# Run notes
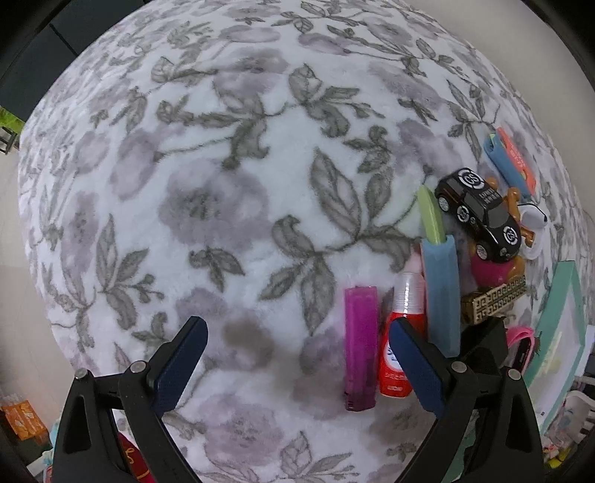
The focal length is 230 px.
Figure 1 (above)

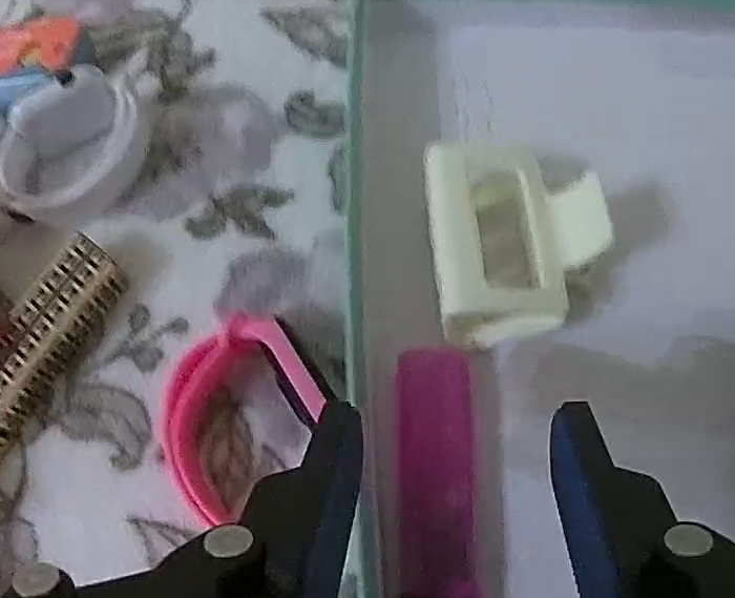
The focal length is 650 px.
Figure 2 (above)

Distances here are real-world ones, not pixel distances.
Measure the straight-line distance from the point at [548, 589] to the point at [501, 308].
approx. 76 millimetres
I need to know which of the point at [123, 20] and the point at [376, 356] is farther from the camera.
the point at [123, 20]
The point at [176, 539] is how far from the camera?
approx. 168 millimetres
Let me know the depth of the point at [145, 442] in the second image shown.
approx. 180 millimetres
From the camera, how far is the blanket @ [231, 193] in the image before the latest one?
approx. 131 millimetres
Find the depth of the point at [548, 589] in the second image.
approx. 153 millimetres
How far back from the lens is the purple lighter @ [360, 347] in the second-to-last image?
approx. 118 millimetres
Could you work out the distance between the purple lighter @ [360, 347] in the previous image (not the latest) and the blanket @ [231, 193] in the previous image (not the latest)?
approx. 118 millimetres
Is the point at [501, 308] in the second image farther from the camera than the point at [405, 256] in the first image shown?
yep
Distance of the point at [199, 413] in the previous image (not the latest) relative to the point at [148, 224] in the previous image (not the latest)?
approx. 134 millimetres
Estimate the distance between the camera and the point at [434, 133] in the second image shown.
approx. 213 millimetres
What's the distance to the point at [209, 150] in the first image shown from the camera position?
approx. 132 millimetres
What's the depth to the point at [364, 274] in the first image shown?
approx. 130 millimetres
